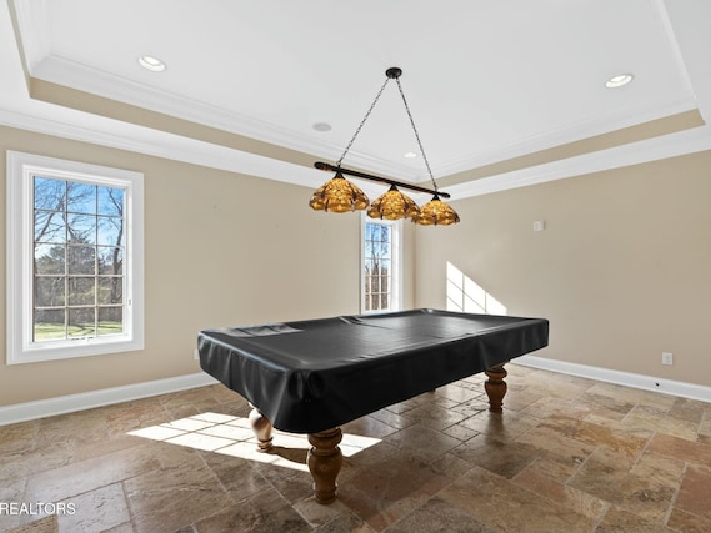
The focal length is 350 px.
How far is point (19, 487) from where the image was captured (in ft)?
6.73

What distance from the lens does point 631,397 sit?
3.42m

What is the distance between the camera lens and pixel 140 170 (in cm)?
359

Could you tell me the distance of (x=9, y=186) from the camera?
2.97 meters

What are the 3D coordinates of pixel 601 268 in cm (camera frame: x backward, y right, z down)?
(-398, 282, 3)

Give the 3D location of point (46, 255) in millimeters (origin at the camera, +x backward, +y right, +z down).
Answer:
(-3238, -2767, -100)

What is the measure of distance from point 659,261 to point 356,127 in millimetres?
3491

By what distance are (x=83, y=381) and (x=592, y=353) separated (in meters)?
5.29

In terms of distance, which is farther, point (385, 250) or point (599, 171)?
point (385, 250)

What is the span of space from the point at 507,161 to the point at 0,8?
15.5 feet

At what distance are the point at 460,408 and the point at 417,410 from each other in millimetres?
390

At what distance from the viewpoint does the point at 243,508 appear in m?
1.87

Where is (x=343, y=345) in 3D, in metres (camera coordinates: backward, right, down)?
(-2.24, -0.08, 0.50)

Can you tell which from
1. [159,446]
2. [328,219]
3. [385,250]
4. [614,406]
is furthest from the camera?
[385,250]

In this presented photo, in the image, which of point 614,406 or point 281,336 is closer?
point 281,336

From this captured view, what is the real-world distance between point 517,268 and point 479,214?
1.00 m

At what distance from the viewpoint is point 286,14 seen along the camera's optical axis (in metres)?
2.24

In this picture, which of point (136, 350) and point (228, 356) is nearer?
point (228, 356)

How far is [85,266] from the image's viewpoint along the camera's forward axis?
3428 mm

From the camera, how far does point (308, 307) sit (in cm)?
480

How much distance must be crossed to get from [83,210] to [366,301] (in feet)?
12.3

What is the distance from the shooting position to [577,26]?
91.0 inches

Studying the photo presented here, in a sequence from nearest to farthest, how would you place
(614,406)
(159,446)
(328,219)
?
1. (159,446)
2. (614,406)
3. (328,219)
